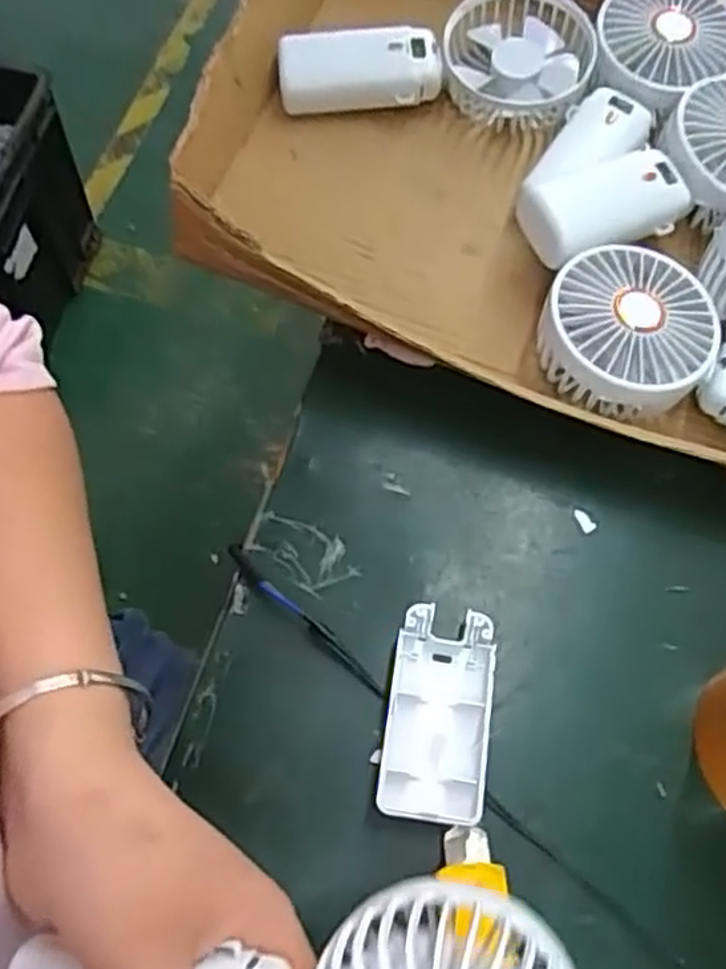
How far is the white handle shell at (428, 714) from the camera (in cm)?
37.6
